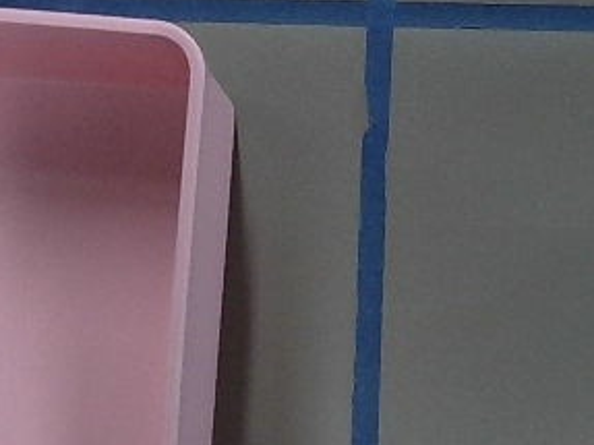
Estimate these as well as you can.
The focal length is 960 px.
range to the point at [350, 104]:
366 millimeters
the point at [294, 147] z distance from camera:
369 millimeters
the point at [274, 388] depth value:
374 millimeters
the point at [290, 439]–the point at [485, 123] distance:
141 millimeters
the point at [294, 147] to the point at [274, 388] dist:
91 millimeters
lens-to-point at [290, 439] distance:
374 millimeters
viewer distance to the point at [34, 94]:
375 millimeters
